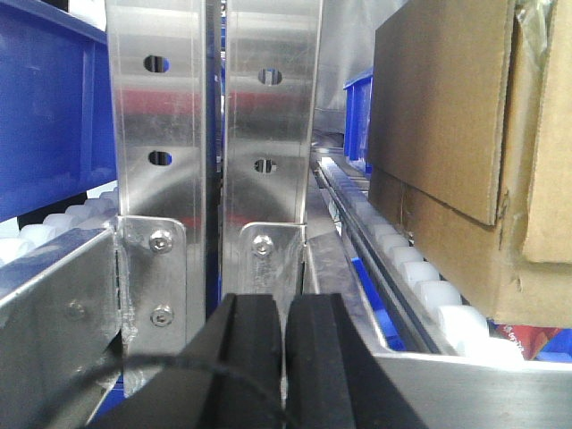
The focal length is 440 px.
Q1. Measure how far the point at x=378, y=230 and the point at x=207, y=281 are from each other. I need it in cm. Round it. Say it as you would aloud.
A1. Twenty-one centimetres.

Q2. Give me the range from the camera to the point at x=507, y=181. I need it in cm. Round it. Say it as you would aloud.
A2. Twenty-two centimetres.

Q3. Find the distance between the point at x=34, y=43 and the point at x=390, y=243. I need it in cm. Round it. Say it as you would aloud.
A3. Thirty-five centimetres.

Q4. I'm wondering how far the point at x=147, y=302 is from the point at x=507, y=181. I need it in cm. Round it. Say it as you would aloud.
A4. Twenty-one centimetres.

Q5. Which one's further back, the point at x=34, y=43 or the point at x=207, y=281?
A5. The point at x=34, y=43.

